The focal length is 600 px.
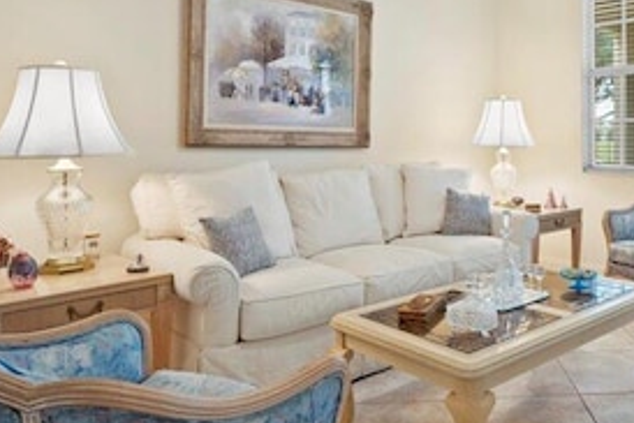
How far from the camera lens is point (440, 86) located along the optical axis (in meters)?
4.44

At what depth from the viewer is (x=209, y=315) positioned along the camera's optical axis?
254 centimetres

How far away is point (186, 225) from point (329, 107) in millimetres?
1260

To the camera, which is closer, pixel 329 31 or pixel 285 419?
pixel 285 419

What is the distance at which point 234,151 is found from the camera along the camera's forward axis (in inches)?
143

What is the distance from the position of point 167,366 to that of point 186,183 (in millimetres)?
823

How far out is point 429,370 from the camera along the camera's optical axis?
1934 millimetres

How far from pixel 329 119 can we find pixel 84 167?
1375mm

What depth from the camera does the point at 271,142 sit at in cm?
367

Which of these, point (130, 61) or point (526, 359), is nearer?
point (526, 359)

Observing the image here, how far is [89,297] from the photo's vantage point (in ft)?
8.14

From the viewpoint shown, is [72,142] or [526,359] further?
[72,142]

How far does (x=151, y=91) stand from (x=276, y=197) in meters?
0.82

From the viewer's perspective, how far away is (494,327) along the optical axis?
2.07 m

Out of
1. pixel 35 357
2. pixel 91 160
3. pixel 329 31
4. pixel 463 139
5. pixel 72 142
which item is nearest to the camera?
pixel 35 357

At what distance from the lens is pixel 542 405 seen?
2.44 m

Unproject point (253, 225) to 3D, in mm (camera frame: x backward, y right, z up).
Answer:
(-2979, -253, -48)

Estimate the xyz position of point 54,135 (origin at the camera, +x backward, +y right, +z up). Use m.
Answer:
(-2.50, -0.91, 0.30)

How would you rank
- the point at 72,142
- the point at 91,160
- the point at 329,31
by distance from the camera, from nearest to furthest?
1. the point at 72,142
2. the point at 91,160
3. the point at 329,31

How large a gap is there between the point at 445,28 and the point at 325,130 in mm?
1395

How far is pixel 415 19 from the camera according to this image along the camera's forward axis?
4.23 m

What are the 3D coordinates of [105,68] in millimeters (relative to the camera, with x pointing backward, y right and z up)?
(-3186, -962, 712)

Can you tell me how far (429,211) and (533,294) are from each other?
152 centimetres
